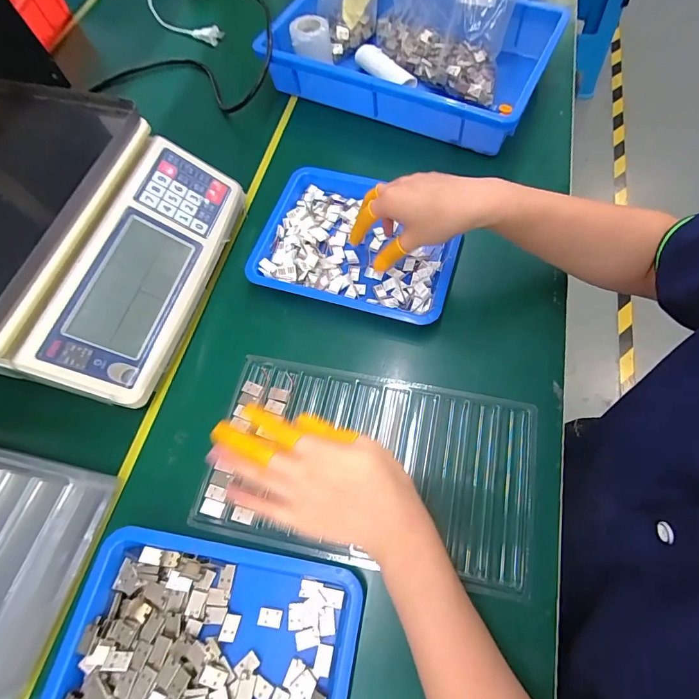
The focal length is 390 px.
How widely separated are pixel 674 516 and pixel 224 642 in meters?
0.33

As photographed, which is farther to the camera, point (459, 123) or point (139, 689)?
point (459, 123)

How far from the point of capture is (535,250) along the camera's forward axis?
35.2 centimetres

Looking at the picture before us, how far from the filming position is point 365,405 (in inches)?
15.11

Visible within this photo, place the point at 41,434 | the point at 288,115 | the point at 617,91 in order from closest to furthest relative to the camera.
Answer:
the point at 41,434, the point at 288,115, the point at 617,91

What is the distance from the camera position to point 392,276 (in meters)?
0.43

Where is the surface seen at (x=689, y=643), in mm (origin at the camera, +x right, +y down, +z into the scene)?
(164, 141, 172)

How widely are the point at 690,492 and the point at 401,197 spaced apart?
291mm

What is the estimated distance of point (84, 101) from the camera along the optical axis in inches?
16.78

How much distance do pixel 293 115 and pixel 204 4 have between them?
1.184 ft

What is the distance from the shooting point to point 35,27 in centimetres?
65.4

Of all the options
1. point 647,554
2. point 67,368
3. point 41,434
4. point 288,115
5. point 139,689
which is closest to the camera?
point 647,554

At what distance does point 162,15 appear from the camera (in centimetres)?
76.5

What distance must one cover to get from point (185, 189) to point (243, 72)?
0.43 metres

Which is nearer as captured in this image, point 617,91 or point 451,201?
point 451,201

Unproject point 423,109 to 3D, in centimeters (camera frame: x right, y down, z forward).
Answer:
(9.4, -29.6, 47.3)

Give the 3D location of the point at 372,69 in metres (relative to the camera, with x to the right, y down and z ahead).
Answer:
(0.037, -0.403, 0.558)

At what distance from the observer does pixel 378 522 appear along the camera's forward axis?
27.1 cm

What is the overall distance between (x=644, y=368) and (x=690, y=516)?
45.62 inches

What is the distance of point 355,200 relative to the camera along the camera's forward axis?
18.75 inches

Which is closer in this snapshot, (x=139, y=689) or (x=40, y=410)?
(x=139, y=689)

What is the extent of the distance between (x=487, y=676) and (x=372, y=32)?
2.564 ft

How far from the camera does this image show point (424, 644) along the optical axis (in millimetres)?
245
